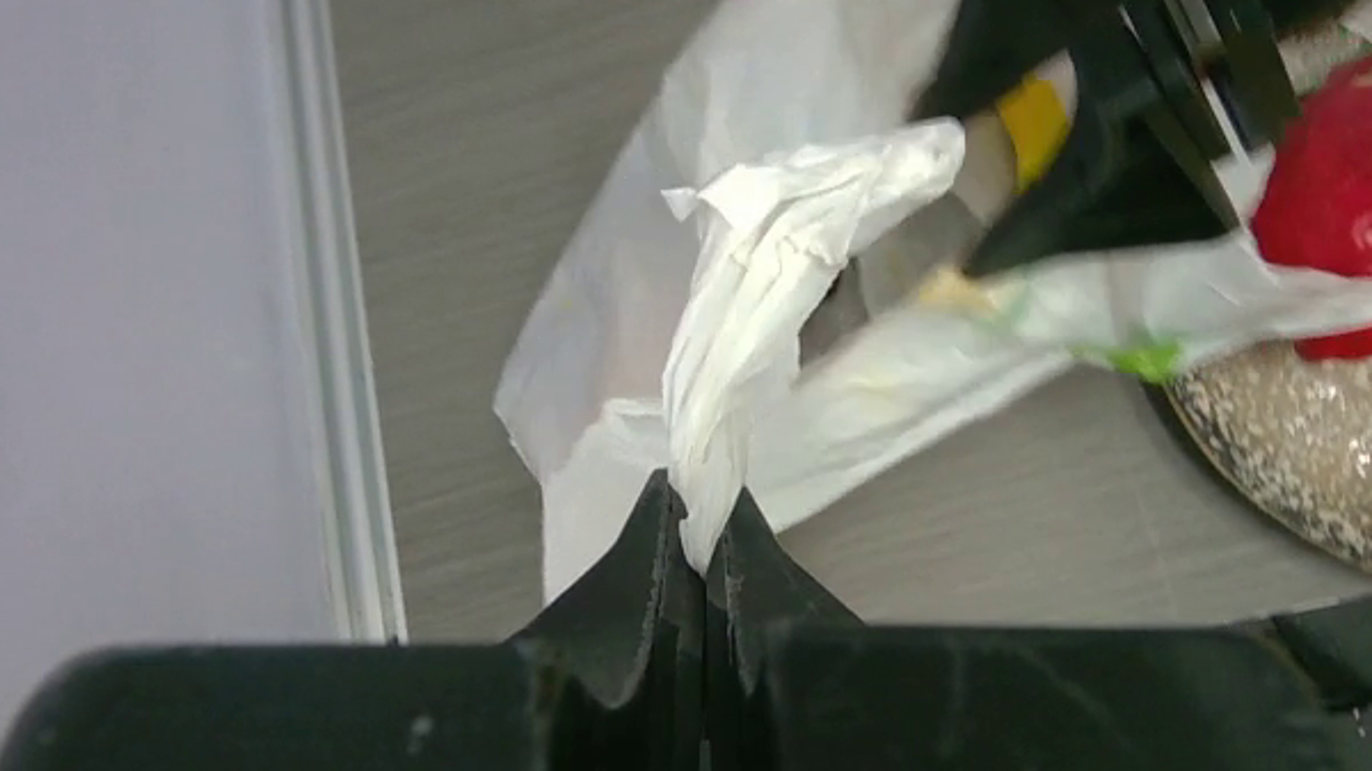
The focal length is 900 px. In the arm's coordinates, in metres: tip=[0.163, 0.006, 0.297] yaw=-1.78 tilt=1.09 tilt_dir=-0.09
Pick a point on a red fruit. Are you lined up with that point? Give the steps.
Red fruit: pixel (1354, 202)
Going straight down, the gripper lands at: (842, 536)
Error right in the picture ~ 0.193 m
Error up in the picture ~ 0.113 m
Picture right, in the arm's axes = (cos(yaw), sin(yaw)) = (cos(-1.78), sin(-1.78)) = (-0.208, -0.978)
Picture up, in the arm's axes = (-sin(yaw), cos(yaw)) = (0.978, -0.208)
Move = error right * picture right + error up * picture up = 0.193 * (-0.208, -0.978) + 0.113 * (0.978, -0.208) = (0.070, -0.212) m
New position = tip + move = (0.163, 0.006) + (0.070, -0.212) = (0.233, -0.206) m
Length of the move = sqrt(0.070**2 + (-0.212)**2) = 0.223 m
Lined up (within 0.02 m)? 0.223 >= 0.02, so no
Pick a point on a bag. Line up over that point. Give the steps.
Bag: pixel (858, 8)
Going straight down, the gripper lands at: (842, 536)
Error right in the picture ~ 0.023 m
Error up in the picture ~ 0.175 m
Picture right, in the arm's axes = (cos(yaw), sin(yaw)) = (cos(-1.78), sin(-1.78)) = (-0.208, -0.978)
Picture up, in the arm's axes = (-sin(yaw), cos(yaw)) = (0.978, -0.208)
Move = error right * picture right + error up * picture up = 0.023 * (-0.208, -0.978) + 0.175 * (0.978, -0.208) = (0.166, -0.059) m
New position = tip + move = (0.163, 0.006) + (0.166, -0.059) = (0.329, -0.053) m
Length of the move = sqrt(0.166**2 + (-0.059)**2) = 0.176 m
Lined up before moving (within 0.02 m)? 0.176 >= 0.02, so no
